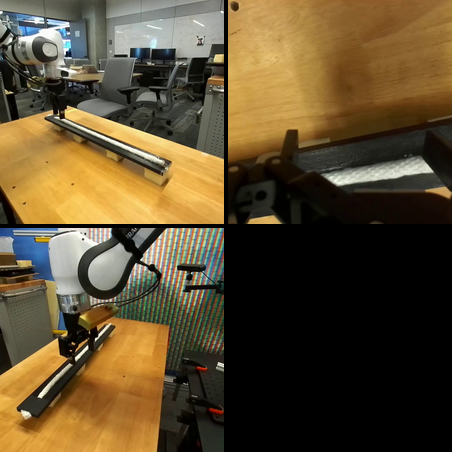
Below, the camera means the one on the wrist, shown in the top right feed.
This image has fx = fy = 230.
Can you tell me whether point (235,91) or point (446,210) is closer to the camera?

point (446,210)

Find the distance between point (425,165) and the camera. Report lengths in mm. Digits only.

232

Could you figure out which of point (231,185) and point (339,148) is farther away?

point (339,148)

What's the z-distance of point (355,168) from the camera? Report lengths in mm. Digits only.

243

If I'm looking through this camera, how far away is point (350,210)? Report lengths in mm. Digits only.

75

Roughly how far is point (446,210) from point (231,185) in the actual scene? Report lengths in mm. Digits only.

79

